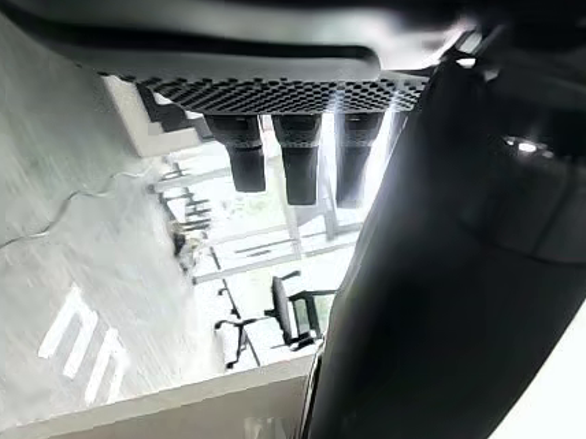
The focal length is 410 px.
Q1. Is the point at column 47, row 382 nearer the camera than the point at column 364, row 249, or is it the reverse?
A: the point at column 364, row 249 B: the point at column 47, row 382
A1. A: the point at column 364, row 249

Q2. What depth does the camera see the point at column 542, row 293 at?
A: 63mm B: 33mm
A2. A: 63mm

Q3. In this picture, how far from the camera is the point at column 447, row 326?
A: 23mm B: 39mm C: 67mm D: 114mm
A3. C: 67mm

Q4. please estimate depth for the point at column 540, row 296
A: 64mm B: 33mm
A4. A: 64mm

